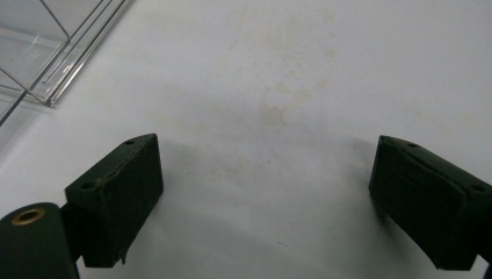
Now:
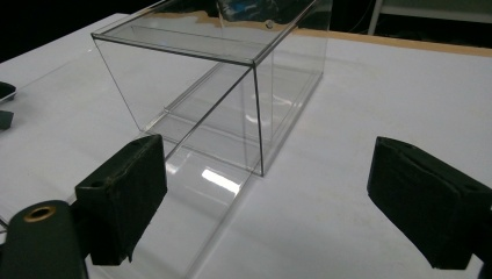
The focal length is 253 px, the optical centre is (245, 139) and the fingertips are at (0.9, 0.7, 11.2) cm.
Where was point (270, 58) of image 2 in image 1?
out of view
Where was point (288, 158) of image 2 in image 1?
[111, 66]
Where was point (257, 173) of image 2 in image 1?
[36, 99]
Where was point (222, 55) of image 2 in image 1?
out of view
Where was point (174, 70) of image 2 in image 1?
out of view
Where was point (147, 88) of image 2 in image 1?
out of view
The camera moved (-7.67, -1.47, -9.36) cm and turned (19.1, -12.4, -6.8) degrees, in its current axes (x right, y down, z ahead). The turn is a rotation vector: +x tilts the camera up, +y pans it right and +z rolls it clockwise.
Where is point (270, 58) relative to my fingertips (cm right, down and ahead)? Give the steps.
Match in image 1: out of view, so can't triangulate
Depth by eye ≈ 16.8 cm
Right of the camera = (x − centre x) × depth / focal length = (270 − 245) × 16.8 / 253 = 1.7 cm
Down from the camera = (y − centre y) × depth / focal length = (58 − 139) × 16.8 / 253 = -5.4 cm
Offset = (right, down, depth) − fingertips = (1.7, -5.4, 16.8) − (0.9, 0.7, 11.2) = (0.8, -6.1, 5.6) cm
Would the fingertips close on that exact spot? no
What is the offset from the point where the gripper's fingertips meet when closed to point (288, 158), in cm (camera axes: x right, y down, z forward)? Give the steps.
Match in image 1: (111, 66)
Lens distortion: small
Corrected for the turn = (111, 66) rotated by (-19.1, 12.4, 6.8) degrees = (183, 144)
Shift in x = 183 − 288 = -105 px
Pixels from centre = 183 − 245 = -62 px
Depth = (focal length × move right − pixels from centre × move ahead) / shift = (253 × (-7.67) − (-62) × (-9.36)) / (-105) = (-1940.51 − 580.32) / (-105) = -2520.83 / (-105) = 24.0 cm
Right of the camera = (x − centre x) × depth / focal length = (288 − 245) × 24.0 / 253 = 4.1 cm
Down from the camera = (y − centre y) × depth / focal length = (158 − 139) × 24.0 / 253 = 1.8 cm
Offset = (right, down, depth) − fingertips = (4.1, 1.8, 24.0) − (0.9, 0.7, 11.2) = (3.2, 1.1, 12.8) cm
Would the fingertips close on that exact spot? no
